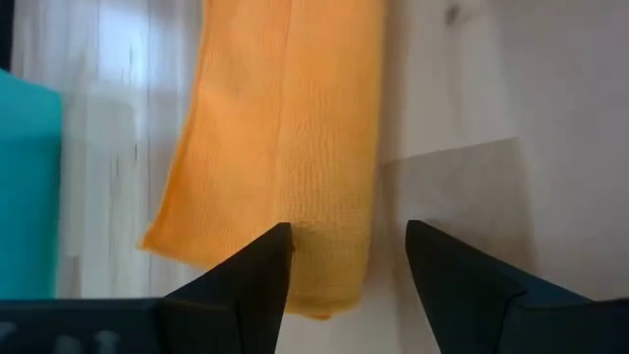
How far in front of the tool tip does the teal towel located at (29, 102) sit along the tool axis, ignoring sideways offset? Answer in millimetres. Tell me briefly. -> Estimated 197 millimeters.
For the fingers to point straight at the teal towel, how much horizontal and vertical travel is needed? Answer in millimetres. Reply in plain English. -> Needs 273 millimeters to the left and 23 millimeters up to point at the teal towel.
